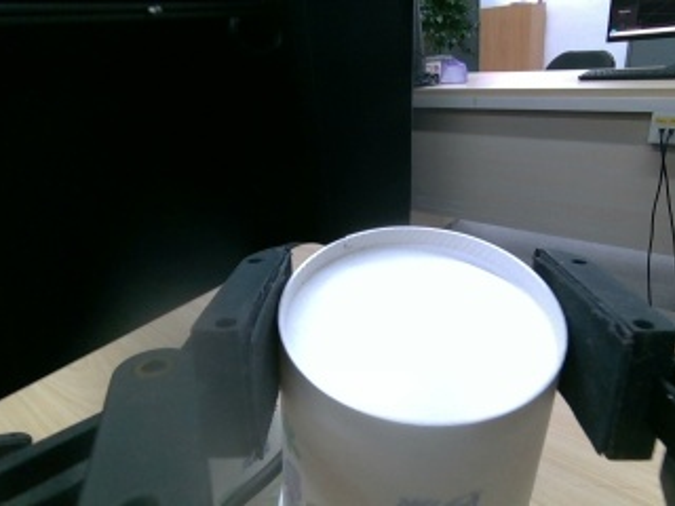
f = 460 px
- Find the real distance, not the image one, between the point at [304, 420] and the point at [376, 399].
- 1.5 cm
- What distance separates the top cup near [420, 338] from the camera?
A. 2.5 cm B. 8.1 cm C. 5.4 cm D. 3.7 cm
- B.
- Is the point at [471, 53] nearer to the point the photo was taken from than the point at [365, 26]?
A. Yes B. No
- B.
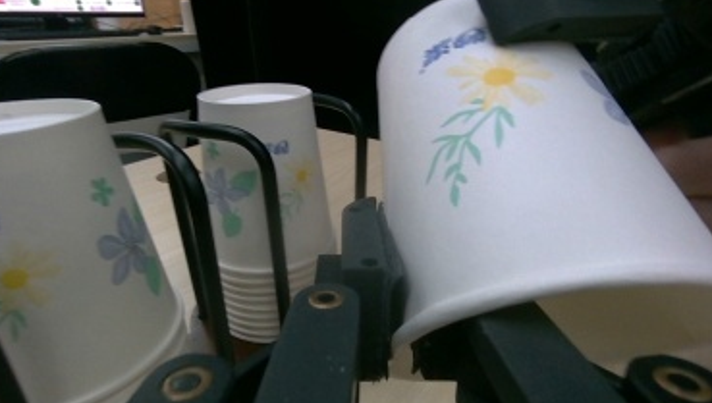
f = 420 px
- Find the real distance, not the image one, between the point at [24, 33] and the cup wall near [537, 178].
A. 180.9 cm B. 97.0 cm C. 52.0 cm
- A.
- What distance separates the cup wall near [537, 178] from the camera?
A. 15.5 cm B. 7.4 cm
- B.
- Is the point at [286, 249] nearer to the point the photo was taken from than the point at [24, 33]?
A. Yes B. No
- A.
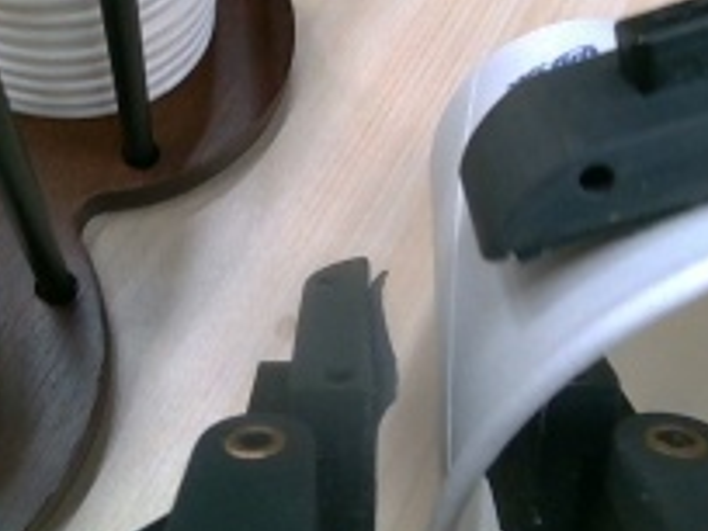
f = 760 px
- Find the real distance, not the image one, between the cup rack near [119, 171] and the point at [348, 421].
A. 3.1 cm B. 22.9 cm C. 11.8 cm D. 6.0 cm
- C.
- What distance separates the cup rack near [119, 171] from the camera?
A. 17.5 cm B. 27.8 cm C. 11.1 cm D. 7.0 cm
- A.
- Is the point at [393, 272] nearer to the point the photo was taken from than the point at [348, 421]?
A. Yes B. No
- B.
